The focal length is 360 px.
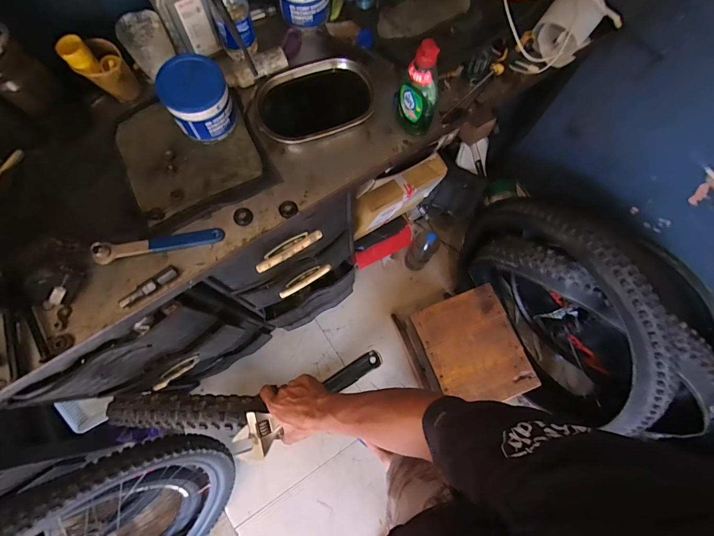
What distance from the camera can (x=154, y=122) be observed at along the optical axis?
64.2cm

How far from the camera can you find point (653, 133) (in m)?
0.77

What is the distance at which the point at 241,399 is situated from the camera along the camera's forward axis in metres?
0.65

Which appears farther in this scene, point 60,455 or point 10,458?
point 60,455

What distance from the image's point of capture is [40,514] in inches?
26.58

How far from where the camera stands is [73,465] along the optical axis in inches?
41.48

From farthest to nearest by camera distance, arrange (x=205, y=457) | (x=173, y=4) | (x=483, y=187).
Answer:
1. (x=483, y=187)
2. (x=205, y=457)
3. (x=173, y=4)

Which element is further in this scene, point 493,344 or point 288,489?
point 288,489

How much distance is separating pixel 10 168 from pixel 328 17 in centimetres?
62.0

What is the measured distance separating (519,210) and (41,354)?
3.485 ft

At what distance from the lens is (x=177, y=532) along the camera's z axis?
1.15 metres

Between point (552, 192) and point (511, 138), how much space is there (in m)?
0.20

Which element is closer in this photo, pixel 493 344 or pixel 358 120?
pixel 358 120

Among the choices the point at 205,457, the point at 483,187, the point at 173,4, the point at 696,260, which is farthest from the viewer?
the point at 483,187

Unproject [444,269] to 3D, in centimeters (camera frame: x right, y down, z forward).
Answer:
(34.8, 0.7, 143.9)

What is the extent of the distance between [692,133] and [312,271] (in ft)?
2.71

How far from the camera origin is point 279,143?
63.7 centimetres

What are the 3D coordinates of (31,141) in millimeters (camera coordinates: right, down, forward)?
(-546, -212, 611)

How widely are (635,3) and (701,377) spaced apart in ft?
2.67

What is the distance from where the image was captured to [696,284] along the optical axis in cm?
84.7

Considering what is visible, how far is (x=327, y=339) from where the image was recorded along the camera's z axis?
4.520ft

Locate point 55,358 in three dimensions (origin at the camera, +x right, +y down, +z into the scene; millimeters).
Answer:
(-442, 132, 534)

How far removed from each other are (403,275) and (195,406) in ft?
3.09
